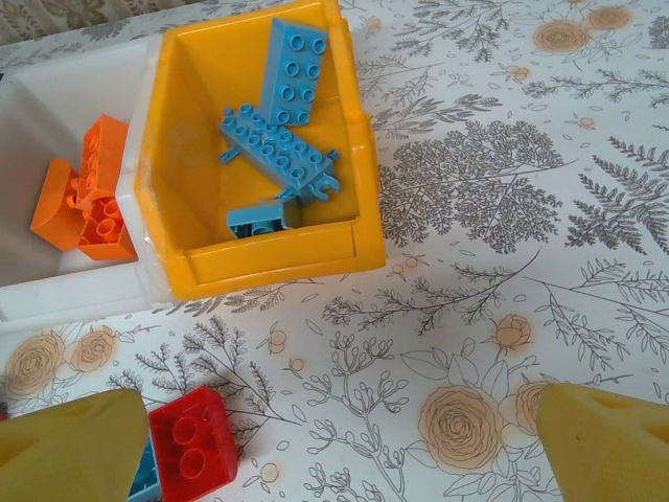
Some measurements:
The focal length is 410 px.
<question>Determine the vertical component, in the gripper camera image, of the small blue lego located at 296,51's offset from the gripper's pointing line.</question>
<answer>77 mm up</answer>
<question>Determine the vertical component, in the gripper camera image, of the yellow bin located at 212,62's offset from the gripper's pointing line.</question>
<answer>71 mm up</answer>
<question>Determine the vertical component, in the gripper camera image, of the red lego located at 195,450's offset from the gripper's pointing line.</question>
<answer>96 mm down</answer>
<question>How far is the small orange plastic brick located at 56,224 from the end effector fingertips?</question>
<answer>270 mm</answer>
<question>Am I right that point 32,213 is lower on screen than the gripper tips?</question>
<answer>No</answer>
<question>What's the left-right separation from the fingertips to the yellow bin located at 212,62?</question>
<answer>87 mm left</answer>
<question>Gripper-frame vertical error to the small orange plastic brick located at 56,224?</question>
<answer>28 mm down</answer>
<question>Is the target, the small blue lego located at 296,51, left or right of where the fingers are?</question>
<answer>Left</answer>
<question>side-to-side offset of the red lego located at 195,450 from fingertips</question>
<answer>68 mm left</answer>
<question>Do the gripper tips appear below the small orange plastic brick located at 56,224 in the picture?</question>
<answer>Yes</answer>
